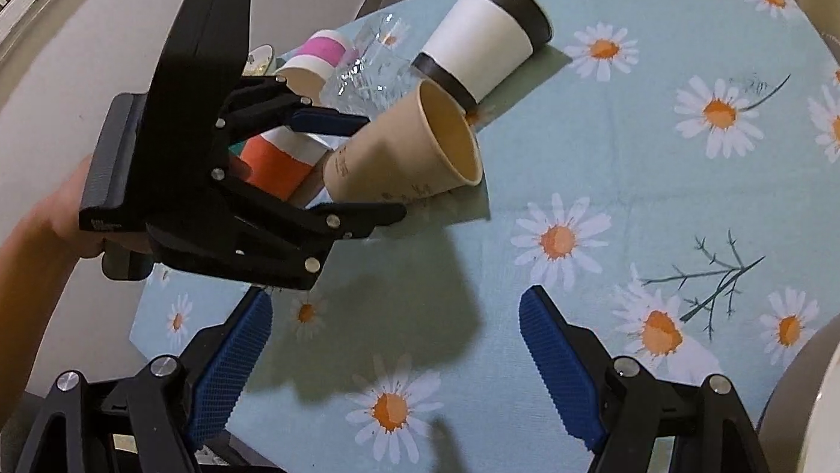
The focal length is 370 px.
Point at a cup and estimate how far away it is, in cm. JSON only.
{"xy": [418, 151], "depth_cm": 19.9}
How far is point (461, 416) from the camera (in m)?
0.164
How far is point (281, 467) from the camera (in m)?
0.200
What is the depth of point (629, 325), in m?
0.140
